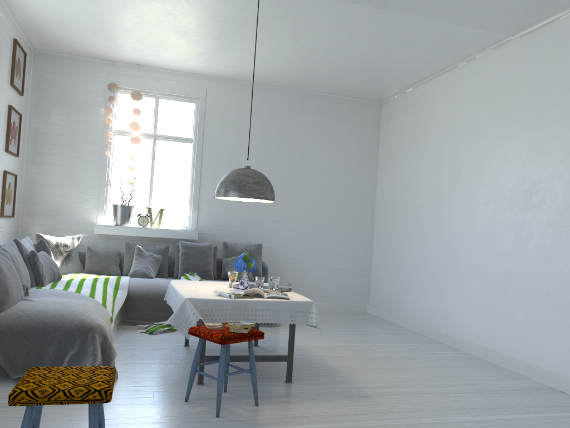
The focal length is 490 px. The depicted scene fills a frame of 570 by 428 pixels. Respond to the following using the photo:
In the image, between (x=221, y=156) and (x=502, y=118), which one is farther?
(x=221, y=156)

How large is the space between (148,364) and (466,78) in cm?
512

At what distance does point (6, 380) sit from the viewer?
12.7 feet

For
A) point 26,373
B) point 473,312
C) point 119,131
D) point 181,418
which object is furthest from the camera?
point 119,131

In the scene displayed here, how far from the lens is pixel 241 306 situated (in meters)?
4.12

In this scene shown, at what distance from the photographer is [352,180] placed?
28.0ft

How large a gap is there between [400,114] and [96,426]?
689 centimetres

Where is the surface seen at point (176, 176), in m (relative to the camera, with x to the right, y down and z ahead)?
(-1.71, -0.73, 7.77)

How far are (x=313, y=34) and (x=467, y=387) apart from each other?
422 centimetres

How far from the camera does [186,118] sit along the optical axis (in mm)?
7812

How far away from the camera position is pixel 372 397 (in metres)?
4.07

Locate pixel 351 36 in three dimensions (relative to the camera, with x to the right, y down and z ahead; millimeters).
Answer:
(793, -2221, 5885)

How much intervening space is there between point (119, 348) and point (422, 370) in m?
3.10

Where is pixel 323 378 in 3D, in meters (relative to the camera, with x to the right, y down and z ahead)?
(0.35, 1.41, 4.50)

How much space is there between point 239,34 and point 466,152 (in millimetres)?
3203

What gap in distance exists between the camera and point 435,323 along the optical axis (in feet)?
21.8

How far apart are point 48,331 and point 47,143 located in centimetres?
415

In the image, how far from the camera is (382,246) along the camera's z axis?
8262 mm

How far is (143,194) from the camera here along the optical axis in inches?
301

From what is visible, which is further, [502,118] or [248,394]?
[502,118]

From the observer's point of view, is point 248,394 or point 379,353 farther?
point 379,353

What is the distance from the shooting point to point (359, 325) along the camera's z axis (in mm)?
7248

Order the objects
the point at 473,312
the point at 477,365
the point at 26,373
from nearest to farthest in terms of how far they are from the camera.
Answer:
the point at 26,373, the point at 477,365, the point at 473,312
